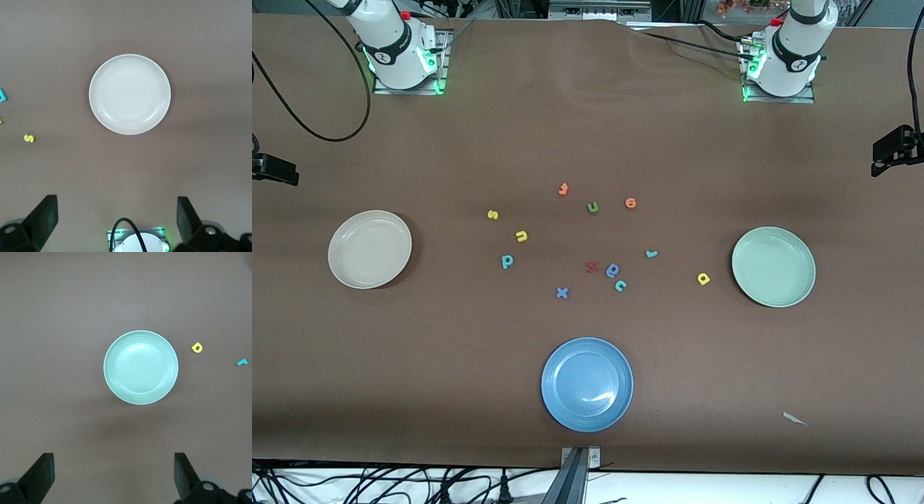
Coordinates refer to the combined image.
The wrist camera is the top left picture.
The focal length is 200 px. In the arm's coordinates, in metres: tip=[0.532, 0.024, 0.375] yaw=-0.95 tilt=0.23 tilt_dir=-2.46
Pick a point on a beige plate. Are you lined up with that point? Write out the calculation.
Beige plate: at (129, 94)
Spot straight below the gripper: (124, 101)
Error right in the picture ≈ 0.012 m
Error up in the picture ≈ 0.017 m
Picture right, in the arm's axes = (cos(yaw), sin(yaw)) = (cos(-0.95), sin(-0.95)) = (0.582, -0.813)
Picture up, in the arm's axes = (-sin(yaw), cos(yaw)) = (0.813, 0.582)
Move = error right * picture right + error up * picture up = 0.012 * (0.582, -0.813) + 0.017 * (0.813, 0.582) = (0.021, 0.000) m
Goal = tip + move = (0.532, 0.024) + (0.021, 0.000) = (0.553, 0.024) m
Distance to move = sqrt(0.021^2 + 0.000^2) = 0.021 m
Lined up (within 0.02 m)? 0.021 >= 0.02, so no
